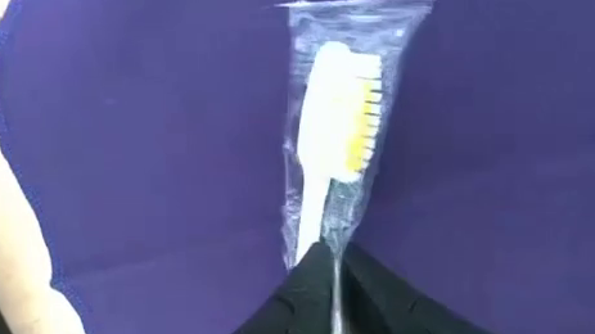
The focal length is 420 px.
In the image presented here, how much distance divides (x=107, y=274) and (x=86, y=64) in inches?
2.90

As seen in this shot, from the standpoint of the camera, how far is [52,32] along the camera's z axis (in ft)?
0.438

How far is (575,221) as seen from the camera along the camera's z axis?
3.85 inches

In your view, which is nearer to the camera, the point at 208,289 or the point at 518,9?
the point at 518,9

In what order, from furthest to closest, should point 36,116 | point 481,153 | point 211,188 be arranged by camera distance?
point 36,116 → point 211,188 → point 481,153

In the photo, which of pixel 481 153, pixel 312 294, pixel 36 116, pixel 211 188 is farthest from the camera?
pixel 36 116

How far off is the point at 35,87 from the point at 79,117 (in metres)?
0.020

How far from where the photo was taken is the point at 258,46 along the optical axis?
0.110 metres

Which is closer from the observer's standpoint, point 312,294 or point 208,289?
point 312,294

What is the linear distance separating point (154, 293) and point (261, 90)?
0.267ft

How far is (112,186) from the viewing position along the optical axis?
0.454 feet

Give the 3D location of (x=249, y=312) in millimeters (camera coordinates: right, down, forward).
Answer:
(-15, 46, 128)

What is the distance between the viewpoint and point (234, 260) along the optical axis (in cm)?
12.6

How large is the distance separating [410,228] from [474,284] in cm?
2.2

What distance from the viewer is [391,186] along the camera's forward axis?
106 mm

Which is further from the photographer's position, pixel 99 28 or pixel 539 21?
pixel 99 28

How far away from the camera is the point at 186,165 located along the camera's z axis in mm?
124

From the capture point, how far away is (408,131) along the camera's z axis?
0.335 ft

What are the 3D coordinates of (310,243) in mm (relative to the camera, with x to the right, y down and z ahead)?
(4, 21, 116)

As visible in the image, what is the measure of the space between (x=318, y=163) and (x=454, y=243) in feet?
0.132

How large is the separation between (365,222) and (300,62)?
0.045 meters

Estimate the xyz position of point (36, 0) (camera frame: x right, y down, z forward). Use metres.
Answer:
(-0.083, -0.053, 0.133)

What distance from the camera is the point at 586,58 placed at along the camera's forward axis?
91mm
